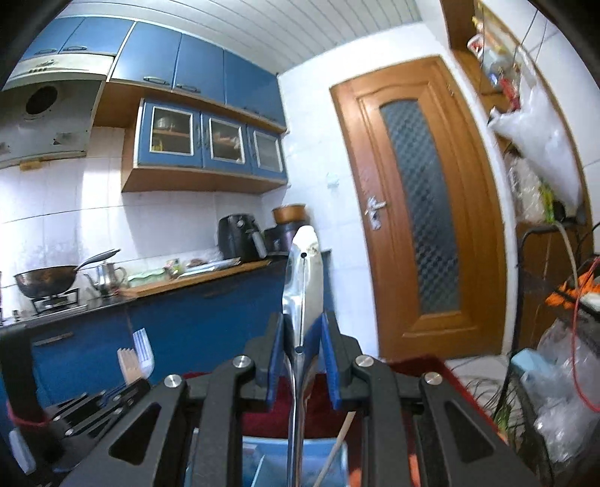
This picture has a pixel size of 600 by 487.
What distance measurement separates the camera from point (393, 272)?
4.032 feet

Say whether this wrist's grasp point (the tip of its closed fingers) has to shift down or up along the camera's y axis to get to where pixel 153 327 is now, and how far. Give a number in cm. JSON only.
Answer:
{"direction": "down", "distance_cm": 18.1}

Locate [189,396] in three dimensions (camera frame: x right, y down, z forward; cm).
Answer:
(-4.0, 4.9, 6.5)

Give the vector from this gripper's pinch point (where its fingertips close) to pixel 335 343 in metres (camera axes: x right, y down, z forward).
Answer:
(0.014, -0.001, -0.036)

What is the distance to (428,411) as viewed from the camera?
0.053m

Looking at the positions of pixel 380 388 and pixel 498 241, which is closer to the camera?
pixel 380 388

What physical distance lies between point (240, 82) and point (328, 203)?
1.055m

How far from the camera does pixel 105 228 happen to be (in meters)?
0.836

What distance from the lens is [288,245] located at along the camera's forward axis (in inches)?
55.15

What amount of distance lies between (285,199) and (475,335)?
159.6 cm

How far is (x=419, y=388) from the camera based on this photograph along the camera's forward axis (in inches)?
2.63

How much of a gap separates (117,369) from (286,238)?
3.752 feet

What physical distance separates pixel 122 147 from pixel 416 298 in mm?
1906

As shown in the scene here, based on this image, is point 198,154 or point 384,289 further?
point 384,289

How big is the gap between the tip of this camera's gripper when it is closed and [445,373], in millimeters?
341

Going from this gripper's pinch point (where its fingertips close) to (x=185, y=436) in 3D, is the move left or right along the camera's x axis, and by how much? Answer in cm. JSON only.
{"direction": "left", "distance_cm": 4.0}

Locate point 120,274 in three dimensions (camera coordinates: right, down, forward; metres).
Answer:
(-0.863, 0.071, 0.851)

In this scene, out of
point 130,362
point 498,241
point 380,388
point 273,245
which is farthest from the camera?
point 273,245

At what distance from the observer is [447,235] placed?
3.487 ft

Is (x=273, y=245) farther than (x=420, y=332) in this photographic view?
Yes

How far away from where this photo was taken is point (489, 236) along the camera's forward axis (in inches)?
36.65

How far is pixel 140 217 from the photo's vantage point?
3.312ft

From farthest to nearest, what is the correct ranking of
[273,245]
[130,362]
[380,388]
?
[273,245], [130,362], [380,388]

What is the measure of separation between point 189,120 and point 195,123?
43mm

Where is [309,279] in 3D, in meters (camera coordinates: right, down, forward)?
(0.005, 0.011, 0.129)

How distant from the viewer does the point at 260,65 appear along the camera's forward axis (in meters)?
1.340

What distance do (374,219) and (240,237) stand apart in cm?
74.6
